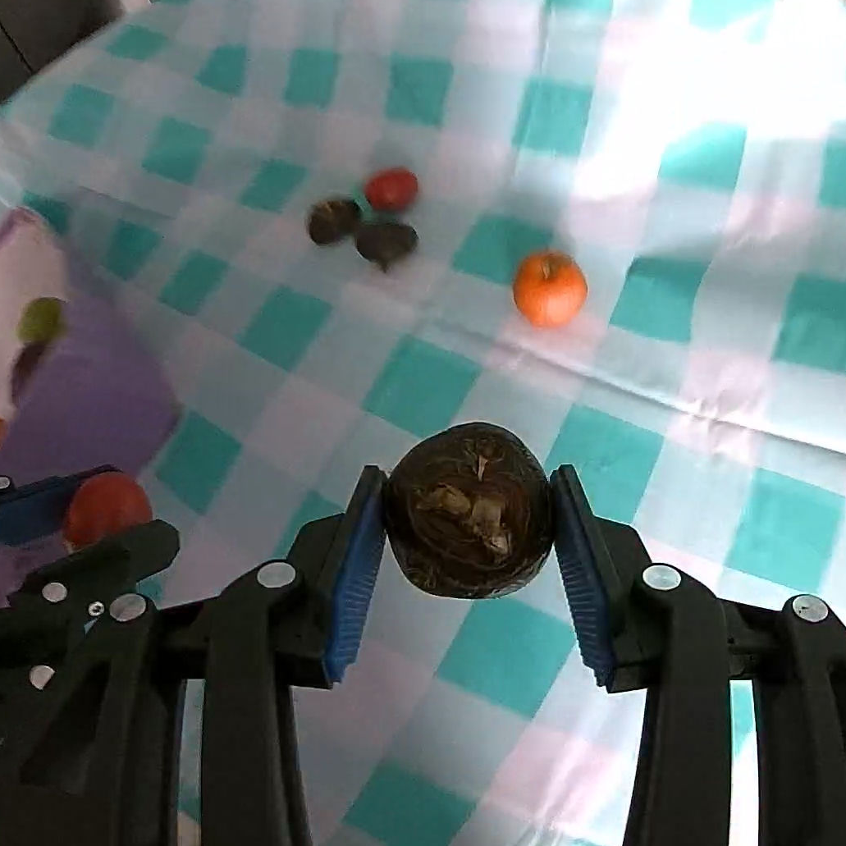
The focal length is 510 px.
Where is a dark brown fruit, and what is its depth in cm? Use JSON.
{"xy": [468, 510], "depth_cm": 10.6}
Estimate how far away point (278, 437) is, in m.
0.295
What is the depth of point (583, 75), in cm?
30.6
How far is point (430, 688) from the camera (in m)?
0.216
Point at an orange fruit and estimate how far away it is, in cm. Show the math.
Location: (548, 288)
Edges: (527, 257), (571, 322)
Size in pixels = sqrt((571 - 527)^2 + (322 - 257)^2) = 78 px
Real size: about 4.4 cm
Distance from the camera = focal length * real size / size in pixels = 510 * 4.4 / 78 = 28.8 cm
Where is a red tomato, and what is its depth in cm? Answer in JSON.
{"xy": [390, 189], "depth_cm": 34.6}
